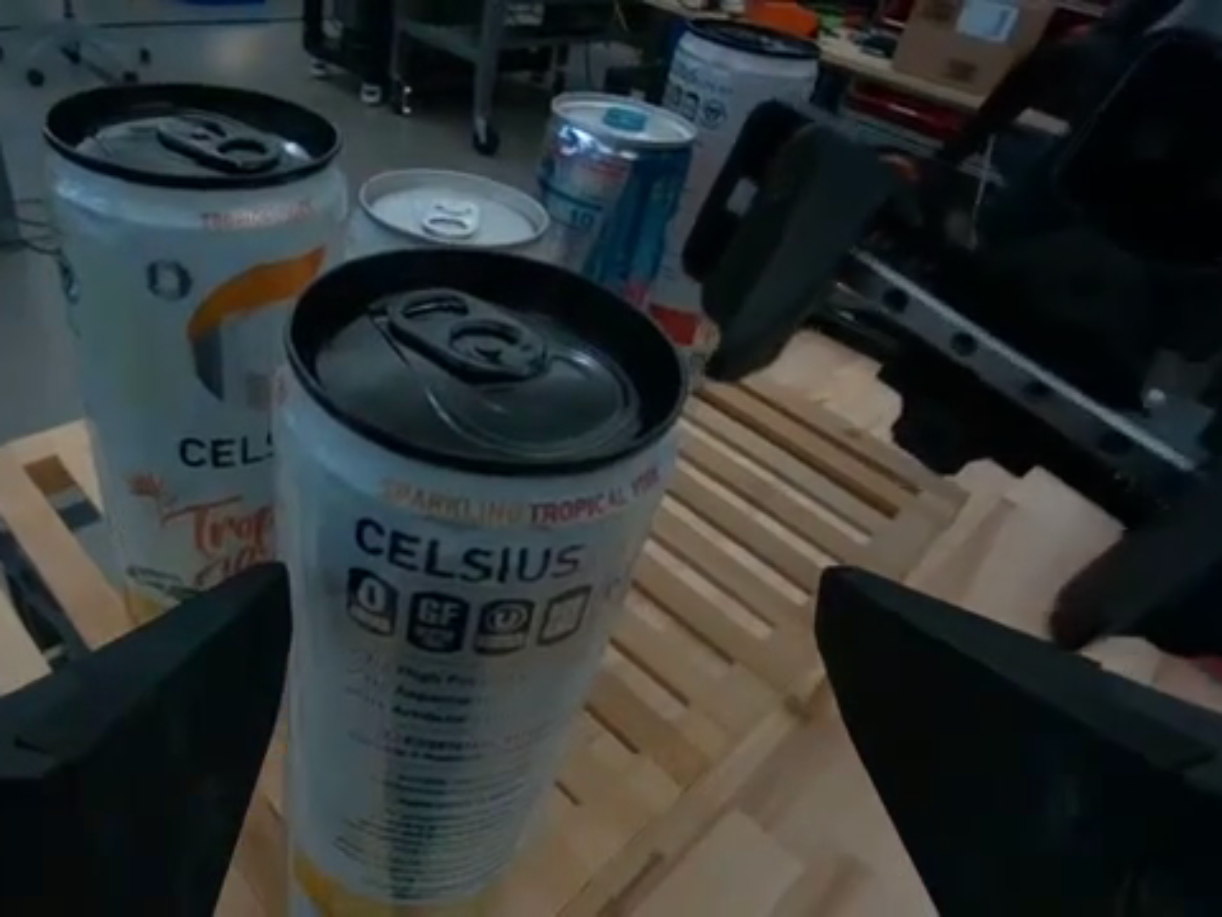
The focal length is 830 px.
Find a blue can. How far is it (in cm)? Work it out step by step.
Location: (612, 177)
Edges: (539, 179), (675, 213)
Size in the image = sqrt((675 - 539)**2 + (213 - 179)**2) = 140 px
True size ~ 4.8 cm
Distance = focal length * true size / size in the image = 830 * 4.8 / 140 = 28.5 cm
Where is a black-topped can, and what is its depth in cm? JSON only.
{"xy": [482, 383], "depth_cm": 10.4}
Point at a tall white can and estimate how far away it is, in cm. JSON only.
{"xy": [199, 194], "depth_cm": 13.8}
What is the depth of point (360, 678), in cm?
11.4
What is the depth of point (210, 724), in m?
0.081
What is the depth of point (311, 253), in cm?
15.5
